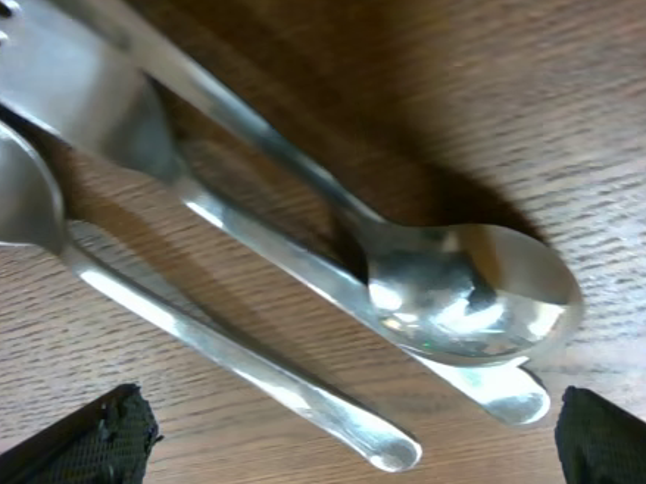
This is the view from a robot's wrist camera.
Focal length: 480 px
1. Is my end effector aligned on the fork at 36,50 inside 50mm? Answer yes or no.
No
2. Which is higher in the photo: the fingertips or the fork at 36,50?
The fork at 36,50
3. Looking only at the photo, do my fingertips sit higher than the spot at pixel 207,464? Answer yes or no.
Yes
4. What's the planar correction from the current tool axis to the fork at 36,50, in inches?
2.5in left and 2.6in up
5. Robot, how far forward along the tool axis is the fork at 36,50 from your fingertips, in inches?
Roughly 1.1in
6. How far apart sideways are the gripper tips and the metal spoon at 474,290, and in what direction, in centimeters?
2.9cm right
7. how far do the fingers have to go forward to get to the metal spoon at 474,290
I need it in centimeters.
Roughly 2.4cm
